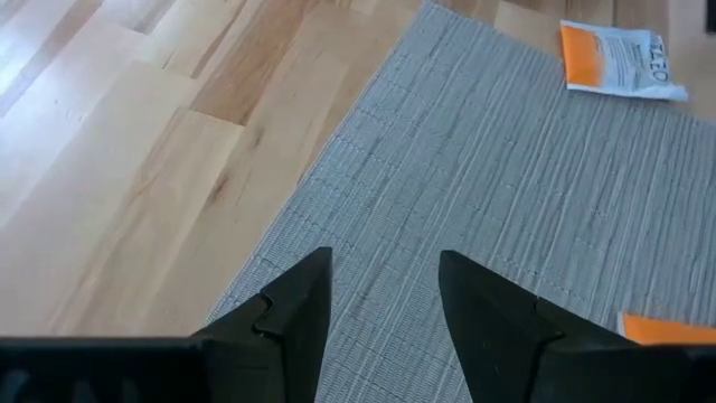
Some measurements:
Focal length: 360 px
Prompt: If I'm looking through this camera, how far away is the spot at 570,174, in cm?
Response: Somewhere near 22.3 cm.

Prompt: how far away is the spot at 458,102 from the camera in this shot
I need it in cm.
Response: I'd say 23.8 cm.

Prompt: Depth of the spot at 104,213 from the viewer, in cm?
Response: 19.5 cm or so.

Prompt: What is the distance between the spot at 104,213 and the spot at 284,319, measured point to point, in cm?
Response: They're about 18.2 cm apart.

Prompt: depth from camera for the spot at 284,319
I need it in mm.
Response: The spot at 284,319 sits about 64 mm away.

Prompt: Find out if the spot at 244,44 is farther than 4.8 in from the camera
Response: Yes

